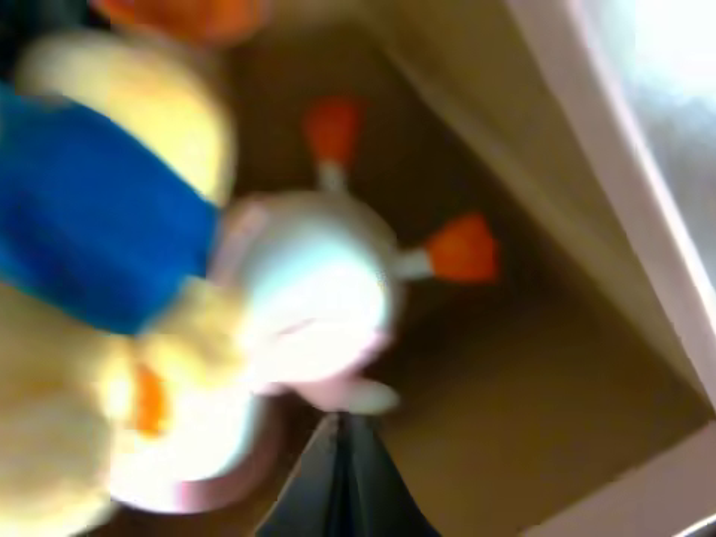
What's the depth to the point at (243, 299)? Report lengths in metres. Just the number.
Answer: 0.120
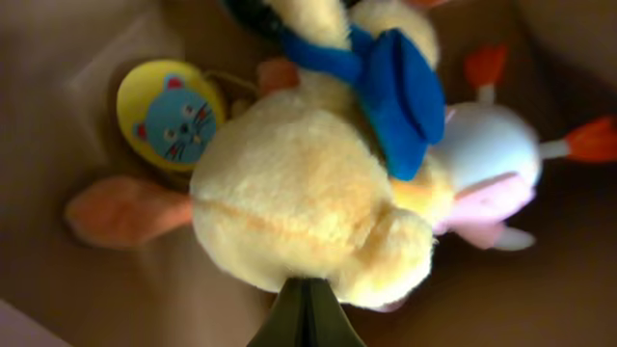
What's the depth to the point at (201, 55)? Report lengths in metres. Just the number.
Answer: 0.138
